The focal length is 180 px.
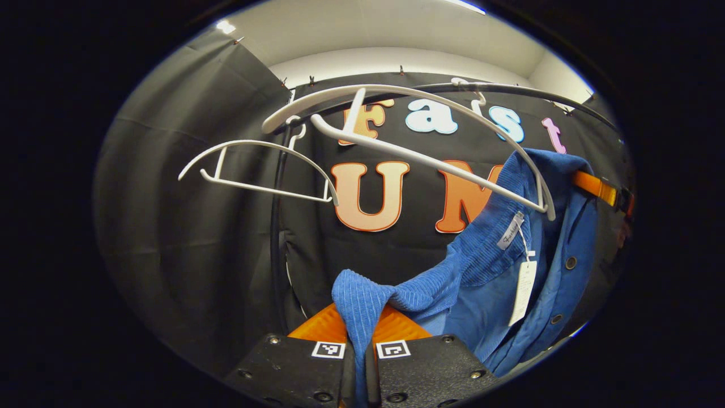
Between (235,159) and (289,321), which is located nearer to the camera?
(235,159)

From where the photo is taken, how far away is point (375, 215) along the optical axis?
2.413 ft

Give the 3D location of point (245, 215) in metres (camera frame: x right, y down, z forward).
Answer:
(-0.471, 0.040, 0.622)

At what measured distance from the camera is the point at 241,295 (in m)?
0.52

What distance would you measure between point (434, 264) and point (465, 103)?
0.86 meters

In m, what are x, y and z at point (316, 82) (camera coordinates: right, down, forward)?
(-0.286, -0.895, 0.863)

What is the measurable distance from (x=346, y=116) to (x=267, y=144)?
63.0 cm

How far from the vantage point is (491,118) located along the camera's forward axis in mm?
592

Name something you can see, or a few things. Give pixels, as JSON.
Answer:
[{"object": "paper tag", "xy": [520, 292]}]

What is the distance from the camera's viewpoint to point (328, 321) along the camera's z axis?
0.09 metres

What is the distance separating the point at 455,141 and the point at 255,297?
113.0cm

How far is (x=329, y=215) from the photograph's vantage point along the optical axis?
0.81m

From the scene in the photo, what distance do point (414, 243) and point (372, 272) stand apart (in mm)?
226

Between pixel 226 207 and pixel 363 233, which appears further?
pixel 363 233

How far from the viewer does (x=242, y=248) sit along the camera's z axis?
0.58 m

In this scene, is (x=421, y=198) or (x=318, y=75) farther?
(x=318, y=75)

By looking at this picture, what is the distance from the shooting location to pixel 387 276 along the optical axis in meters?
0.70

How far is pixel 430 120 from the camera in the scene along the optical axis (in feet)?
2.22
